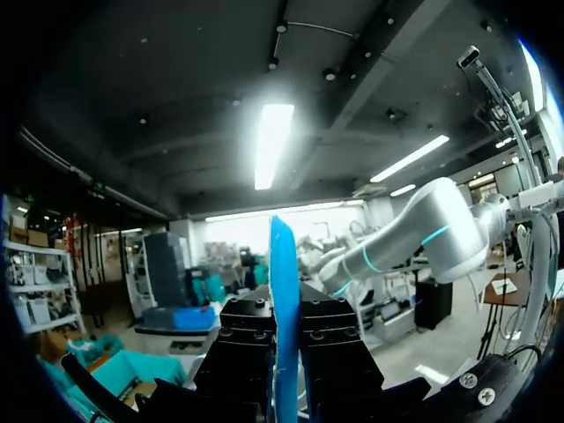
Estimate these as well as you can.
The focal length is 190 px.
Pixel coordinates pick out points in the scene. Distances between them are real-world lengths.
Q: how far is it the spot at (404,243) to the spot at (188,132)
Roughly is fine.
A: 3.1 meters
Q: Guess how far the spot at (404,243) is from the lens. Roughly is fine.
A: The depth is 0.3 meters.
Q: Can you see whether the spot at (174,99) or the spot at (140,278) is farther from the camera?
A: That would be the spot at (140,278).
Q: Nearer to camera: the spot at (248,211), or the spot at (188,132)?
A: Should be the spot at (188,132).
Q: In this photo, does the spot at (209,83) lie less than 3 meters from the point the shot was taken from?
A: Yes.
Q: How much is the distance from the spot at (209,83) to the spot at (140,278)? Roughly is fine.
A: Approximately 3.8 meters.
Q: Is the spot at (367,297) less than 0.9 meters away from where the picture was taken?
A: No.
